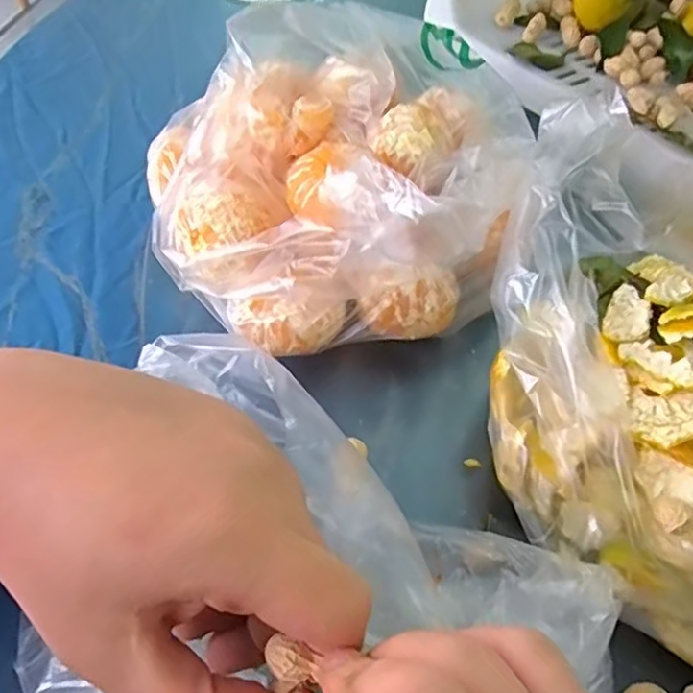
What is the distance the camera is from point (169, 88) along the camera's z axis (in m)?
0.522

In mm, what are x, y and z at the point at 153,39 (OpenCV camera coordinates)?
(-166, -262, 558)

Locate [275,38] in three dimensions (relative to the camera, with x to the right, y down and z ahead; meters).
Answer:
(-0.039, -0.167, 0.357)

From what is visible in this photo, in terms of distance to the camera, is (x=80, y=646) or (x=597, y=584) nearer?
(x=80, y=646)

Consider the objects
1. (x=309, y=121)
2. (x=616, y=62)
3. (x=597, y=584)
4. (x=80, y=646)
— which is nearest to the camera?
(x=80, y=646)

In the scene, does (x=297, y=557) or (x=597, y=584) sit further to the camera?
(x=597, y=584)

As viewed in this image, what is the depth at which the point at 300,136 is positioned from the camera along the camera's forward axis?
36.0 cm

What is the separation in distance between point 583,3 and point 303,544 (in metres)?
0.480

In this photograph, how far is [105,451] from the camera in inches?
6.45

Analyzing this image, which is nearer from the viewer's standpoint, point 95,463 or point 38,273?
point 95,463

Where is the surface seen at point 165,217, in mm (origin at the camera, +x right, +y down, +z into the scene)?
(-97, -68, 342)

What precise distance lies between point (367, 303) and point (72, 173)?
0.268m

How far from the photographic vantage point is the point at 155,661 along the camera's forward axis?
16.2 cm

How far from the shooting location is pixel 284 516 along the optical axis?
17.0 cm

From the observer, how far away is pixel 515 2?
510 mm

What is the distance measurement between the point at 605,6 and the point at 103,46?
0.405 meters

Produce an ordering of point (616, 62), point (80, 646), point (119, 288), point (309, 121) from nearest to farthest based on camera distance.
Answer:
point (80, 646)
point (309, 121)
point (119, 288)
point (616, 62)

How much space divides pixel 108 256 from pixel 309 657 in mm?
314

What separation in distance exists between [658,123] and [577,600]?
34.0cm

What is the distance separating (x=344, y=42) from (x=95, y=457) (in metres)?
0.289

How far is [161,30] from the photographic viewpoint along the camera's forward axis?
56.6 centimetres

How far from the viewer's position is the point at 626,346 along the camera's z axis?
0.906 ft

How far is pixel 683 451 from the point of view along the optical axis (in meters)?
0.252
